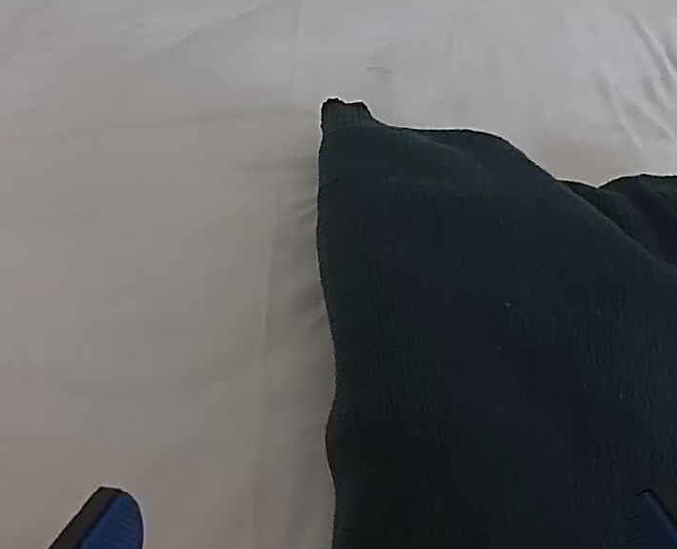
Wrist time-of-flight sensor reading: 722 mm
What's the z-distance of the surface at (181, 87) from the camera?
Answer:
44.7 centimetres
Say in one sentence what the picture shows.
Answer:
A dark green piece of fabric lies on a pale, slightly wrinkled sheet, with the blue and black tips of a gripper visible at the bottom.
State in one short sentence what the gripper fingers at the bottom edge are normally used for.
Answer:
They are used for grasping and holding objects.
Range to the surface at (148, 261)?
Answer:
30.5 centimetres
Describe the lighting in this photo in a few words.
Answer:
Dim and rather flat
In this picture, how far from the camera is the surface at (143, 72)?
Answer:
47.9 centimetres
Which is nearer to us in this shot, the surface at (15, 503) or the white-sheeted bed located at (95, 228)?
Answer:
the surface at (15, 503)
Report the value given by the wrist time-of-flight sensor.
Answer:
722 mm
